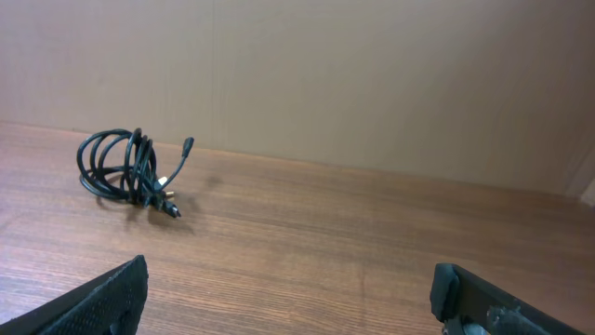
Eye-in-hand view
Would you say point [306, 100] sits under 40 centimetres away from the camera? Yes or no? no
Is point [94, 81] nearer to the camera than point [551, 272], or the other way round? point [551, 272]
In this picture, how far from the camera is point [511, 80] (centimeters)? Digits only. 54.1
depth of point [349, 248]
(in centimeters) Digits only. 39.3
